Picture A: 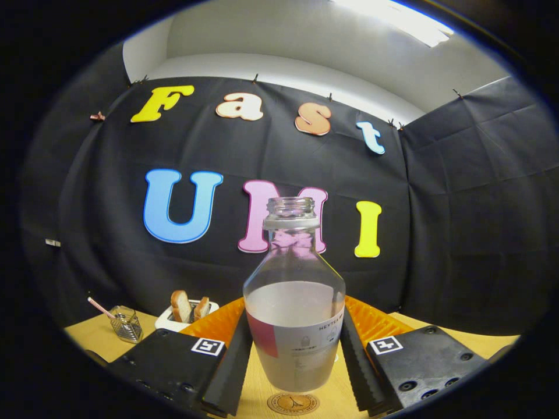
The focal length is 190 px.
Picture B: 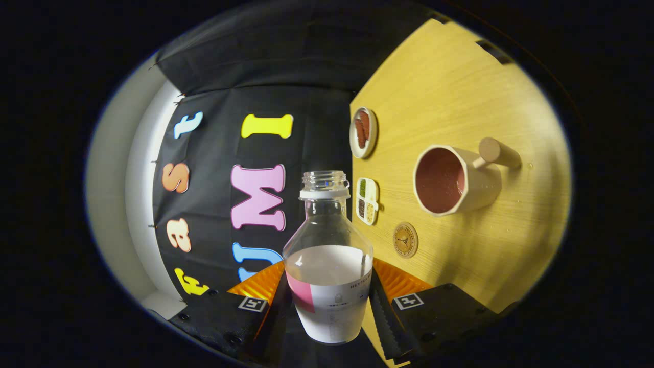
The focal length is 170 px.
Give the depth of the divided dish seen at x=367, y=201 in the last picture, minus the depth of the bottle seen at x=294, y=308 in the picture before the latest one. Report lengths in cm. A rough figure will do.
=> 48
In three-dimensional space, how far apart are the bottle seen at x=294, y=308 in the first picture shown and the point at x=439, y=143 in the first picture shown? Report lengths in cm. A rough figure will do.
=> 134
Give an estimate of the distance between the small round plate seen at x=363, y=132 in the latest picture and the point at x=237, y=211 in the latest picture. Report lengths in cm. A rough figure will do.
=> 70
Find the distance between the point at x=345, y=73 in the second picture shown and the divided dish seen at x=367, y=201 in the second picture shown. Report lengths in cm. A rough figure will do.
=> 83
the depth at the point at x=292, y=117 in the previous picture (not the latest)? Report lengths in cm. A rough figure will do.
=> 83
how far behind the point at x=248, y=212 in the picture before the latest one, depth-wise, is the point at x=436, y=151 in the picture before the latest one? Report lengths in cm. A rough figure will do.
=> 18
